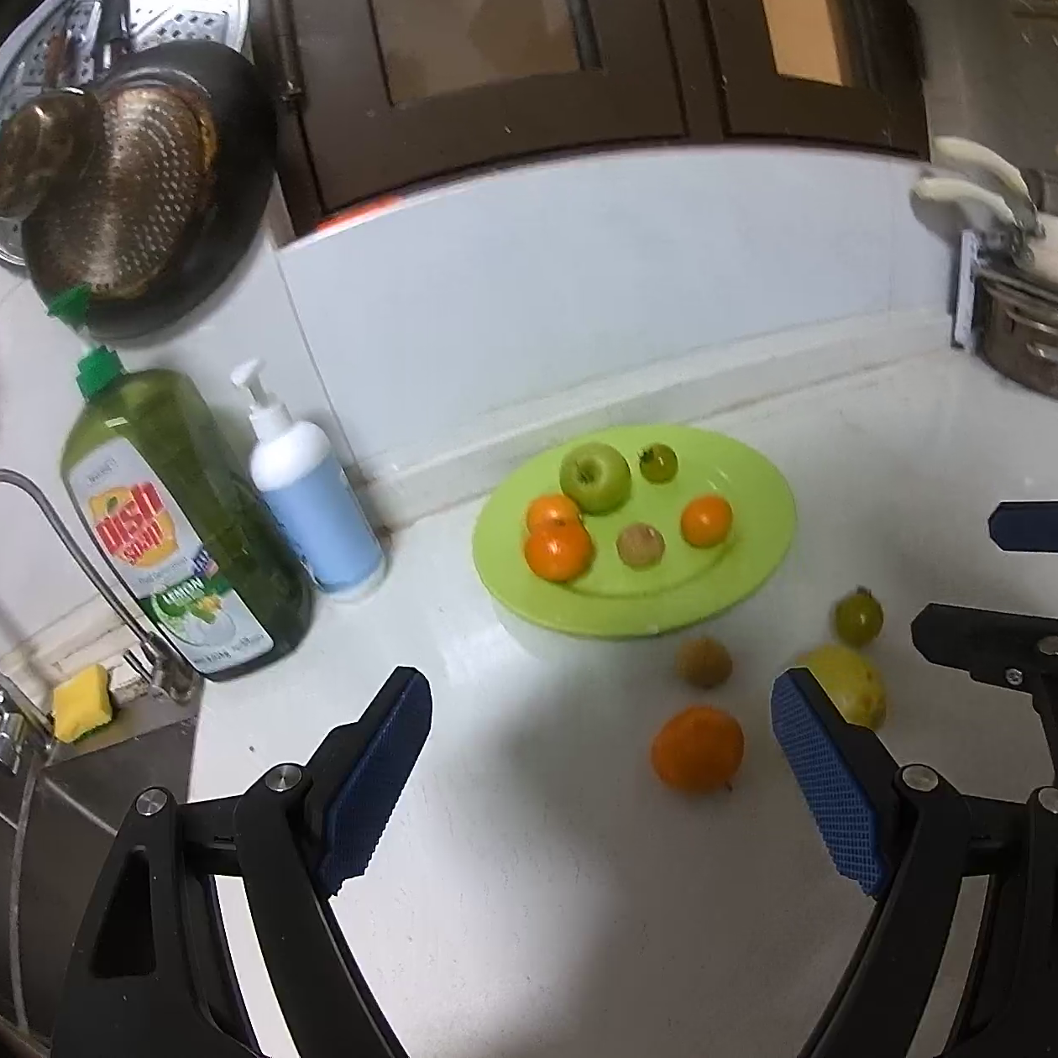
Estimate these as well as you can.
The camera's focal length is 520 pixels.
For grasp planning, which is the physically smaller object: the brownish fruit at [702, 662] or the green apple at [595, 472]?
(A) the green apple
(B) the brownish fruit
(B) the brownish fruit
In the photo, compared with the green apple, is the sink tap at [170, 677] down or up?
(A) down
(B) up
(A) down
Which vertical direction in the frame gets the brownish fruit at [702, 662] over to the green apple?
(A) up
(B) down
(A) up
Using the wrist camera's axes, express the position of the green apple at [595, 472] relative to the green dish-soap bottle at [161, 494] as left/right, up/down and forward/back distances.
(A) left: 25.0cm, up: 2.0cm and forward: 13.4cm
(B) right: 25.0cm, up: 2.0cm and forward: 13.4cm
(B) right: 25.0cm, up: 2.0cm and forward: 13.4cm
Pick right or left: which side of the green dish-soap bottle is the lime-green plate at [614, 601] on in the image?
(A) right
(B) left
(A) right
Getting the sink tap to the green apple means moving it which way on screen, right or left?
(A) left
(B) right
(B) right
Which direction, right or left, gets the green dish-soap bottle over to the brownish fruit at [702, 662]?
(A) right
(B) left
(A) right
